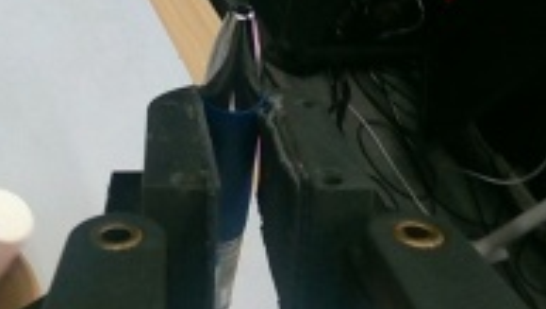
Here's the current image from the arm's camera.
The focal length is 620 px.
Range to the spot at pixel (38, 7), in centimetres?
about 43.7 centimetres
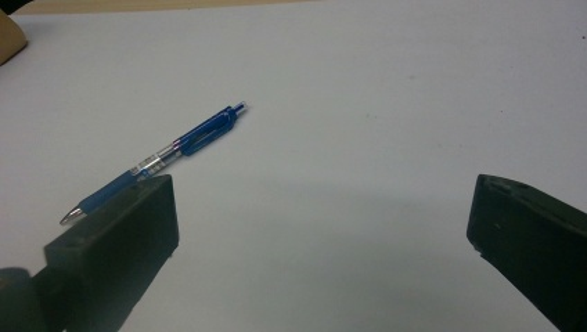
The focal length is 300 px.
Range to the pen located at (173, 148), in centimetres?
about 21.5 centimetres
